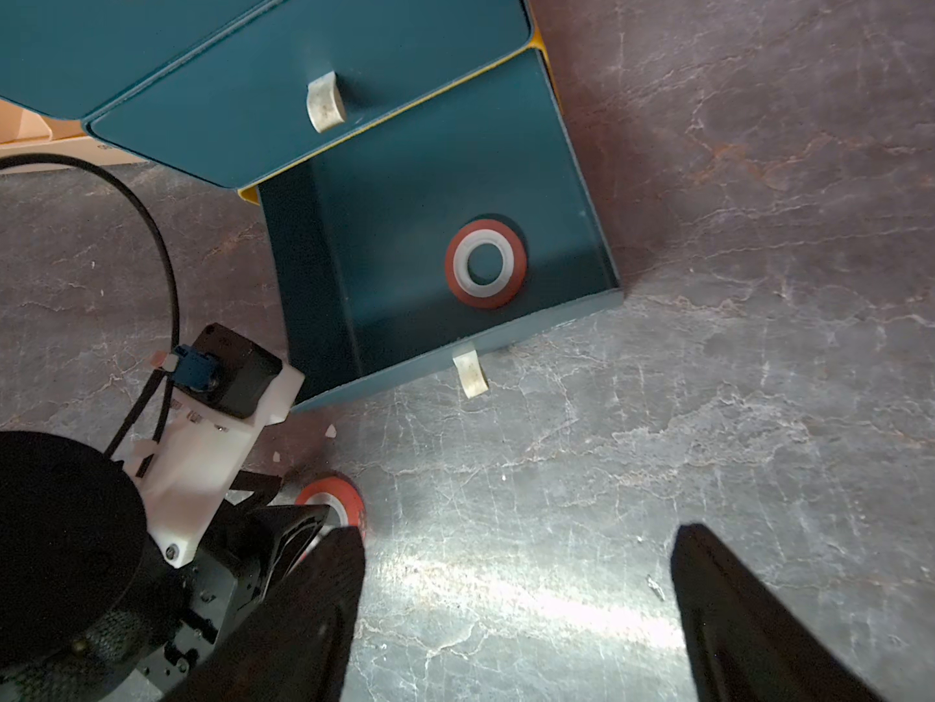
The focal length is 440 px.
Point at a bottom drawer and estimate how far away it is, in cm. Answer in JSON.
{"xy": [365, 213], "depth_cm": 31.0}
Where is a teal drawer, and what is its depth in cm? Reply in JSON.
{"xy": [409, 18], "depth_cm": 17.7}
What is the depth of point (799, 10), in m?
0.248
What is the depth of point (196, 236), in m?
0.360
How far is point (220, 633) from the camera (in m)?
0.192
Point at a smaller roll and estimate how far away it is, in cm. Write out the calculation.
Position in the image: (482, 232)
Edge pixels: (485, 218), (485, 308)
Span in pixels = 308 − 218 = 90 px
Physical span ≈ 5.3 cm
Depth = focal length × physical span / span in pixels = 440 × 5.3 / 90 = 25.9 cm
